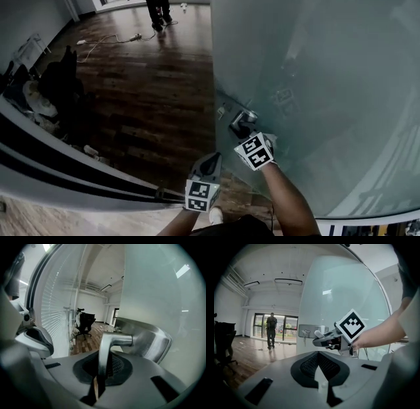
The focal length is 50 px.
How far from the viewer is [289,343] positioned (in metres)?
2.498

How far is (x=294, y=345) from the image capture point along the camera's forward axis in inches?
97.12

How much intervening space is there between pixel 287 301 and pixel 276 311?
36.63 inches

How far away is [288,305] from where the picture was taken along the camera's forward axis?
249.7 centimetres

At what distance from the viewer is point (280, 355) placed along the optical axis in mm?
1266

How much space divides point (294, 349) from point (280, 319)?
7.058 ft

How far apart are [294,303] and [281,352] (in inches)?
104.74

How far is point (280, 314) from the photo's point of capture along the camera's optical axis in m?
2.558

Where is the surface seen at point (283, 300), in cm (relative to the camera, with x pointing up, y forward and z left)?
(158.9, 237.7, 201.8)

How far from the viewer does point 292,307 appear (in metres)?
2.582

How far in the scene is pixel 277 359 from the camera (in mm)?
1035

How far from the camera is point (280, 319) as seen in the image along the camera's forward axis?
2.643 m

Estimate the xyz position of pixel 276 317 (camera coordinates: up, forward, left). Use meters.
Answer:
(0.632, 2.530, 2.607)

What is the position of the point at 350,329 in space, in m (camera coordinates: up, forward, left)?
(-0.008, 0.115, -0.088)

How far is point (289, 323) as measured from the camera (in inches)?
111.30
